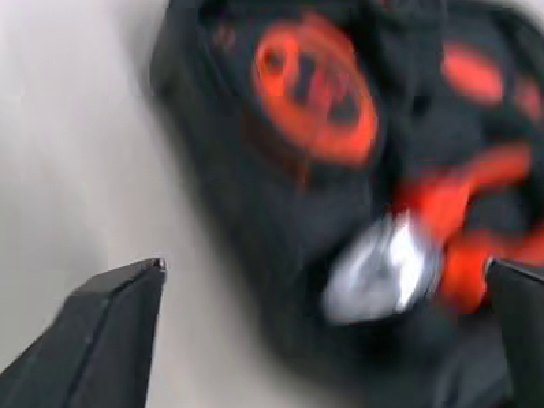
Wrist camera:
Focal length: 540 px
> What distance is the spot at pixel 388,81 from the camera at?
Close to 0.203 m.
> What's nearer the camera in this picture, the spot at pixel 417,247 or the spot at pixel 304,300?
The spot at pixel 304,300 sits closer.
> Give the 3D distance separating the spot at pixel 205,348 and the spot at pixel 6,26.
I get 0.105 m.
